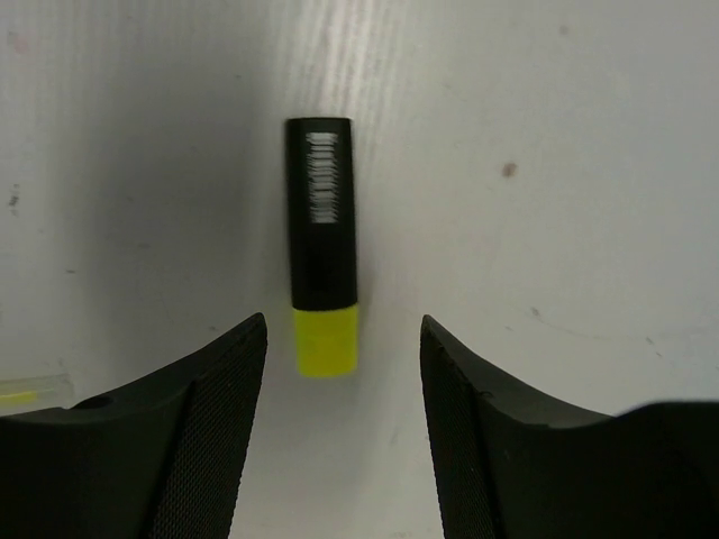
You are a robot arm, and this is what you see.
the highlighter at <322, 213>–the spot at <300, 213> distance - 8 millimetres
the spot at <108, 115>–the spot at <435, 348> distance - 134 millimetres
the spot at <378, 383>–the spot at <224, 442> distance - 117 millimetres
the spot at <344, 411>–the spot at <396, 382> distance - 29 millimetres
